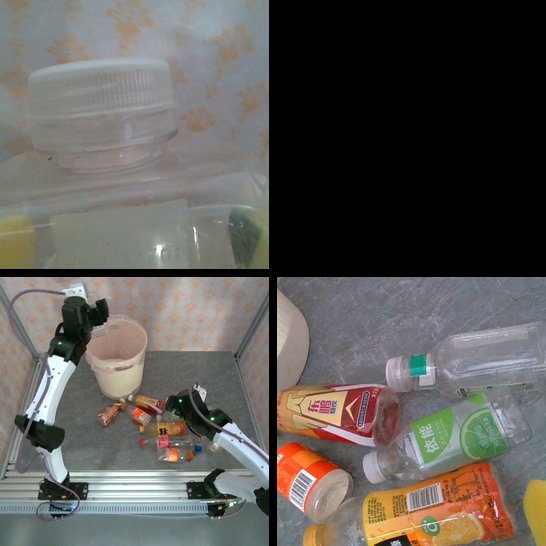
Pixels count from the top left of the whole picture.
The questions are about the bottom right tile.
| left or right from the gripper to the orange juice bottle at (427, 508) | Right. |
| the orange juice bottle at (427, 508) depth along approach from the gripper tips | 0.083 m. |
